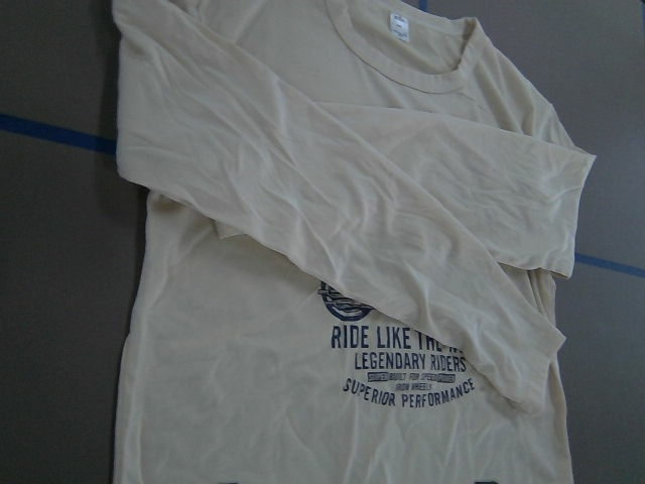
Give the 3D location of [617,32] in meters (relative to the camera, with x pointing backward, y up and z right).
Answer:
(-0.498, 0.227, 0.315)

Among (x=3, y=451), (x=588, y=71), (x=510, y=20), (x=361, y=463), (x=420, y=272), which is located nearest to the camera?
(x=3, y=451)

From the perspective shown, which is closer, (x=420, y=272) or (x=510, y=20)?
(x=420, y=272)

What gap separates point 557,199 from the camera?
427 mm

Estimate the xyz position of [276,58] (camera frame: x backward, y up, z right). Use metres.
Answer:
(-0.334, 0.132, -0.033)

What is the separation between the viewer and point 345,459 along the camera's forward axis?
12.65 inches

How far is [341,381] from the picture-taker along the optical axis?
1.081 feet

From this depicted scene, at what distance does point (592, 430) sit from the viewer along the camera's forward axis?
418 millimetres

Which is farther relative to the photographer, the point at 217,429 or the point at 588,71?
the point at 588,71

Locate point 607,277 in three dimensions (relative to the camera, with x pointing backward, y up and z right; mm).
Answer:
(-446, -31, 271)

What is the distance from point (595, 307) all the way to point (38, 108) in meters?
0.47

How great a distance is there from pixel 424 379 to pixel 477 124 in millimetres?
215

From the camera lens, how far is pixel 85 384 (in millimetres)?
259

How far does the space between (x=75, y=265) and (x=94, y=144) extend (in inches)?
2.80

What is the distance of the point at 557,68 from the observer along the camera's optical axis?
45.2 centimetres

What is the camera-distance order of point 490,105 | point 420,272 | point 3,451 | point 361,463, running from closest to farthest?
point 3,451 → point 361,463 → point 420,272 → point 490,105

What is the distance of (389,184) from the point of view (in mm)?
350

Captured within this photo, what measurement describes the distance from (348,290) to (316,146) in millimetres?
104

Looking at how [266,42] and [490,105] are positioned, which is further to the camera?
[490,105]

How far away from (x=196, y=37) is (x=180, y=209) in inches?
4.33

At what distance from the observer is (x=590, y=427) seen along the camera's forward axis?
41.7 cm

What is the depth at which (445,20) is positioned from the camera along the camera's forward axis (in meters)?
0.41

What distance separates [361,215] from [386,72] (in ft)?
0.40
